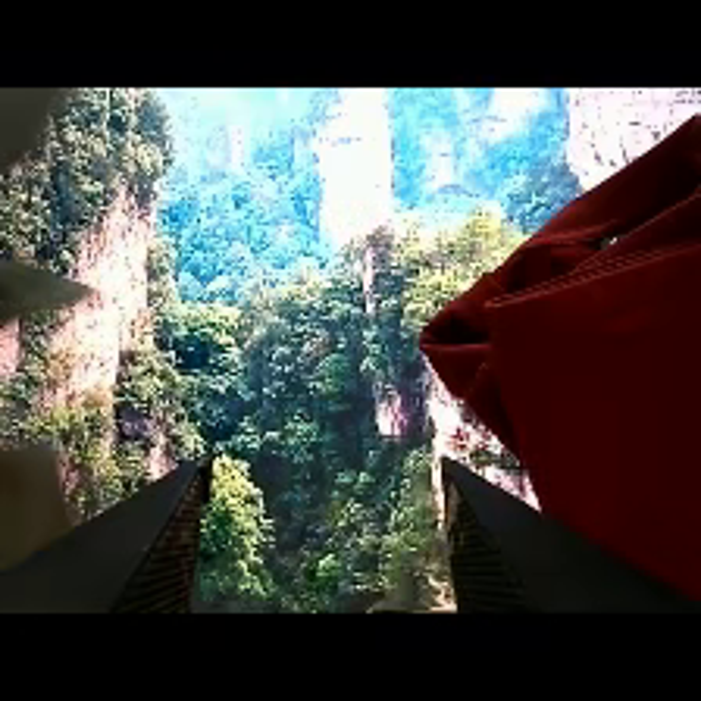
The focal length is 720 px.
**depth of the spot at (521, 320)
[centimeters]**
Its depth is about 39.9 centimeters.

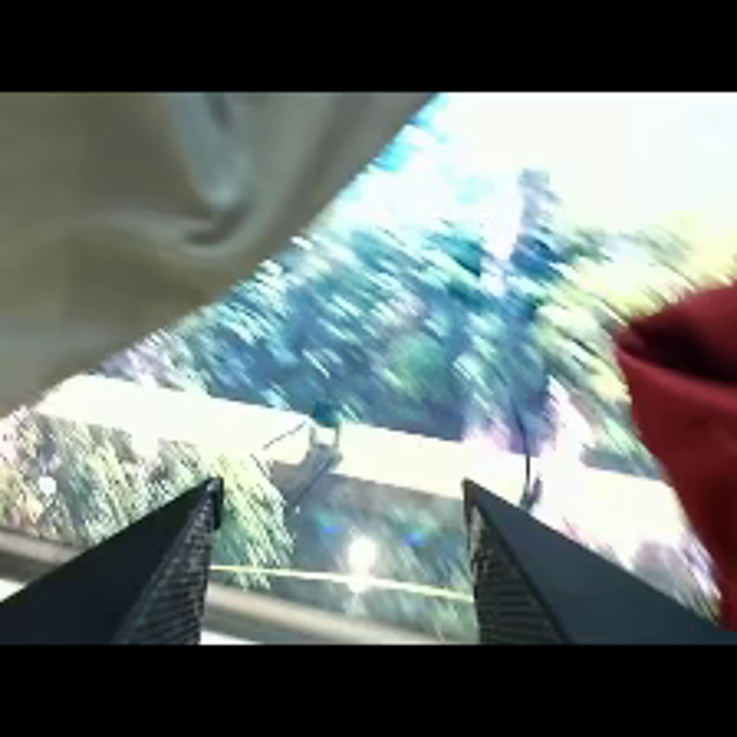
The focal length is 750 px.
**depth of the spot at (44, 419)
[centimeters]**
Its depth is about 40.5 centimeters.

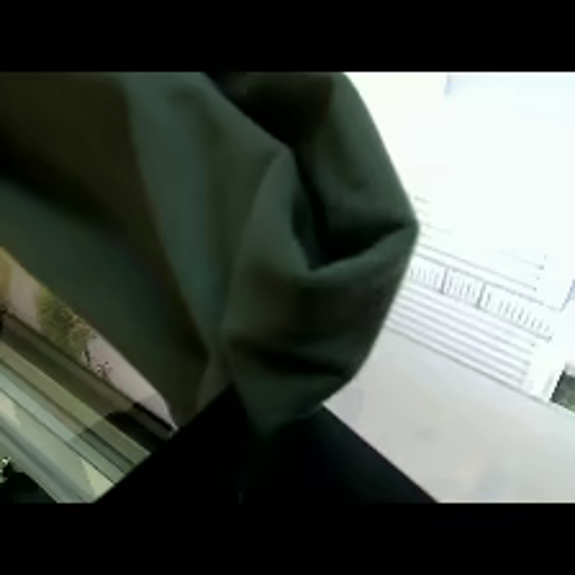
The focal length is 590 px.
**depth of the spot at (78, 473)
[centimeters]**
Its depth is about 55.0 centimeters.

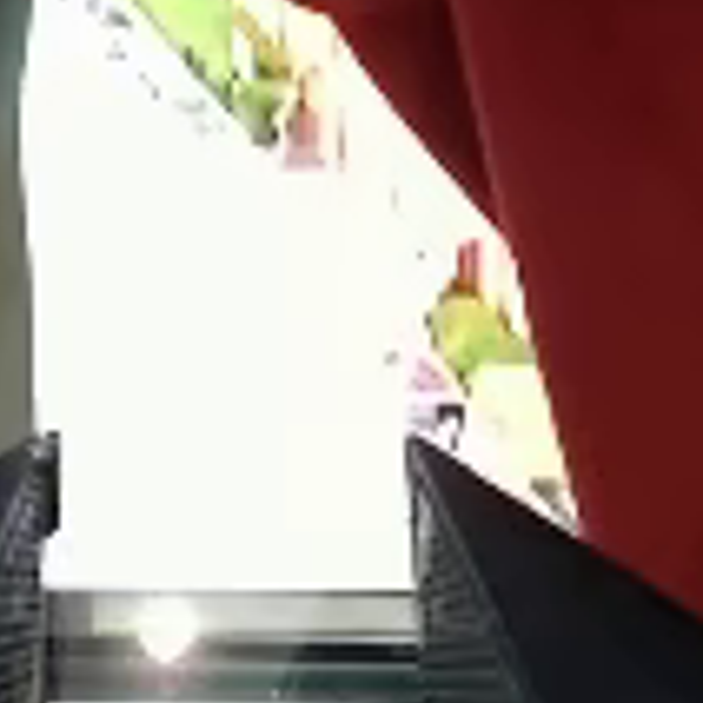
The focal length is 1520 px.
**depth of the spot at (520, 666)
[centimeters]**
Its depth is about 12.4 centimeters.

